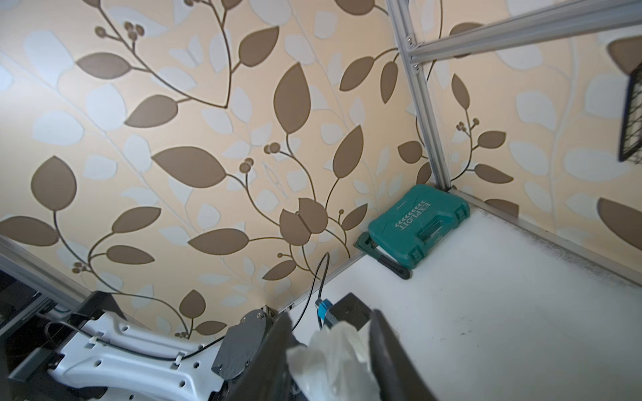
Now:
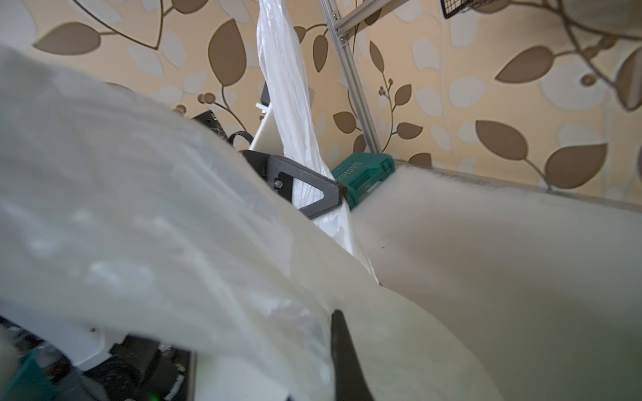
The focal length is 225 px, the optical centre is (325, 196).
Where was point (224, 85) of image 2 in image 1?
[288, 133]
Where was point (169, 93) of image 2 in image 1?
[237, 148]
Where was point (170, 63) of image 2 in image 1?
[238, 119]
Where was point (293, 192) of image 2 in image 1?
out of view
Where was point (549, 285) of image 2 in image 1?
out of view
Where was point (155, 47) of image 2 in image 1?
[225, 106]
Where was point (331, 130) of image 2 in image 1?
[394, 162]
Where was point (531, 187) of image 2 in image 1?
out of view
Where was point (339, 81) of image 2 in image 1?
[407, 109]
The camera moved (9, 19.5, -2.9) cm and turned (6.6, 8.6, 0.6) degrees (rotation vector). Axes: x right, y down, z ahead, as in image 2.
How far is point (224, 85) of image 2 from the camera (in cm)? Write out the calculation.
In image 1: (288, 133)
Lens distortion: small, but non-square pixels can throw off triangulation
Depth by eye ≈ 61.3 cm
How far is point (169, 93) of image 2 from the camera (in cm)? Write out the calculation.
In image 1: (237, 148)
Lens distortion: small, but non-square pixels can throw off triangulation
Depth by eye ≈ 56.4 cm
